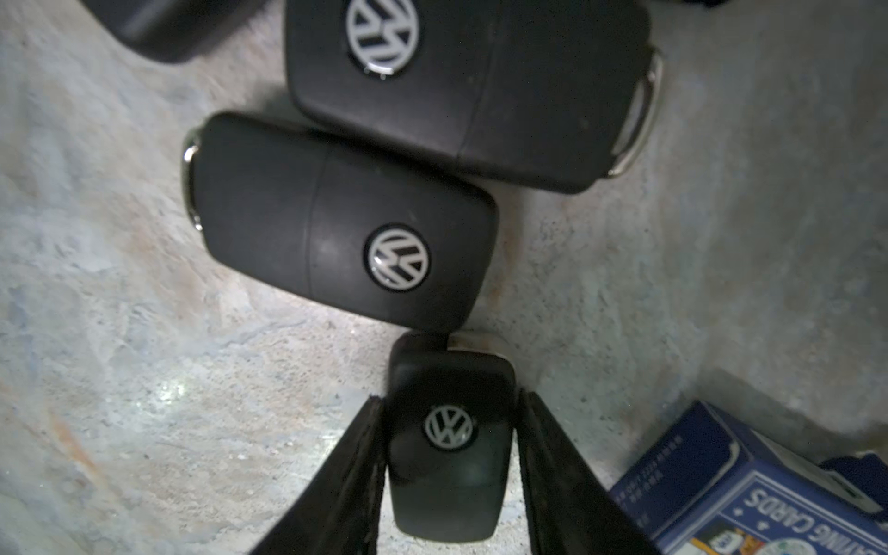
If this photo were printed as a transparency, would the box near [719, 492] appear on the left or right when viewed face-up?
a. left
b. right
b
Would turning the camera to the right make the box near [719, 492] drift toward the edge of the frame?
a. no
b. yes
a
